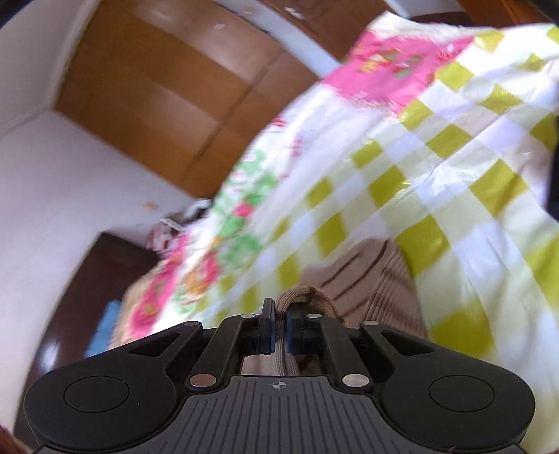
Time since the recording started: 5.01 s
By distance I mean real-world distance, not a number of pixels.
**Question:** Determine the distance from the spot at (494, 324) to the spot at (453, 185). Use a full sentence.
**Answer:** The spot at (494, 324) and the spot at (453, 185) are 0.16 m apart.

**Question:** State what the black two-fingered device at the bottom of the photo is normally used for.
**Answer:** It is normally used for gripping and picking up objects.

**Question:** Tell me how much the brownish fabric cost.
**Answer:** I can't tell what the fabric cost from the photo.

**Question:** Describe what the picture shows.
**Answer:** A black gripper is positioned at a piece of brownish fabric lying on a cloth with yellow-green checks and pink floral patterns, with brown wooden furniture blurred in the background.

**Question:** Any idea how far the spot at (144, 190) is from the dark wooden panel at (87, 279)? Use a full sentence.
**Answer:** A string stretched from the spot at (144, 190) to the dark wooden panel at (87, 279) would measure 1.13 m.

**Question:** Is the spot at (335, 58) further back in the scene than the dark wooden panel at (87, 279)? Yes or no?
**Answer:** Yes.

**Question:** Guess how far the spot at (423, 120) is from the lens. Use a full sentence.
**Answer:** Measured from the camera, the spot at (423, 120) is 0.32 m away.

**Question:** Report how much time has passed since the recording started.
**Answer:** 5.01 s

